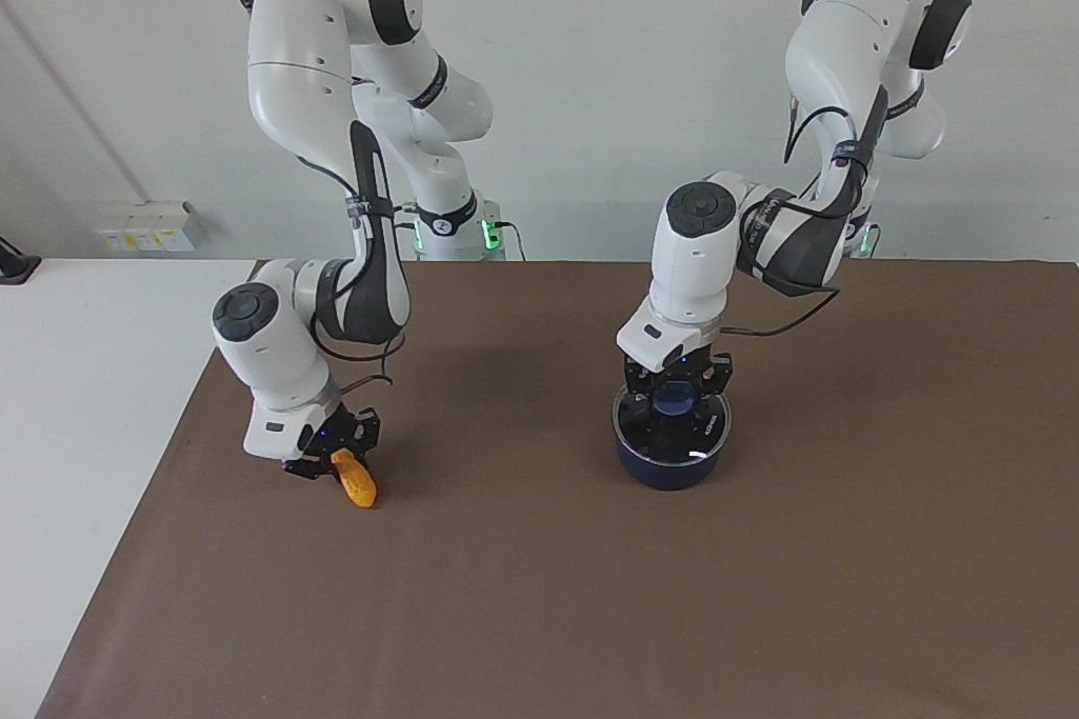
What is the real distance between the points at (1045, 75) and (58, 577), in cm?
221.0
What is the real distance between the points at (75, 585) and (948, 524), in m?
1.205
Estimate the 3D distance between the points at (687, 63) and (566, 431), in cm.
105.2
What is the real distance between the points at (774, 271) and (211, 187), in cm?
181.7
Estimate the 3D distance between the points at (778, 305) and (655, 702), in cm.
70.3
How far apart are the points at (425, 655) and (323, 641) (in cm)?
13.4
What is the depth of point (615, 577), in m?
0.882
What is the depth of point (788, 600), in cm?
86.7
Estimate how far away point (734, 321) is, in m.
1.164
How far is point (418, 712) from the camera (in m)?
0.781
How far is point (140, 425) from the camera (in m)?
1.013
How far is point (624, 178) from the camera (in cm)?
184.9
